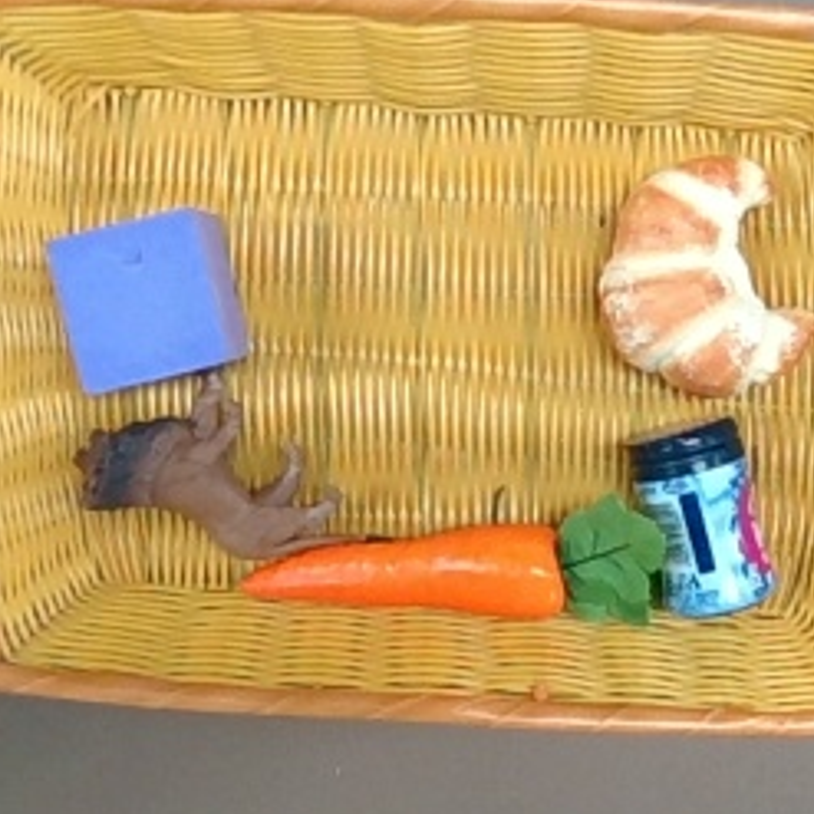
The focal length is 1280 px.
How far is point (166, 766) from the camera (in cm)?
58.6
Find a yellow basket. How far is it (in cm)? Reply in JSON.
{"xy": [416, 159], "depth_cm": 54.6}
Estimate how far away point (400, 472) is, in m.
0.566
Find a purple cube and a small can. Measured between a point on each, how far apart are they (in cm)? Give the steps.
Purple cube: pixel (146, 291), depth ≈ 49.6 cm
Small can: pixel (690, 472), depth ≈ 51.6 cm
Offset across the image ≈ 22.5 cm
Depth offset = 51.6 − 49.6 = 2.0 cm
Total distance = √(offset across the image² + depth offset²) = √(22.5² + 2.0²) = 22.6 cm
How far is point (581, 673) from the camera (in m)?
0.535
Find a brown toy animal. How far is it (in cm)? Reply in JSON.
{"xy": [153, 459], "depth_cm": 53.6}
